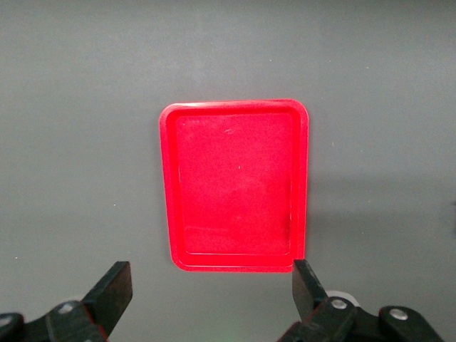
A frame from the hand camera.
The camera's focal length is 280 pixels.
left or right to line up w/ the red tray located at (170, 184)?
left
if the hand moves 0.7 metres straight ahead, does it still fall short of the red tray
Yes or no?
No.
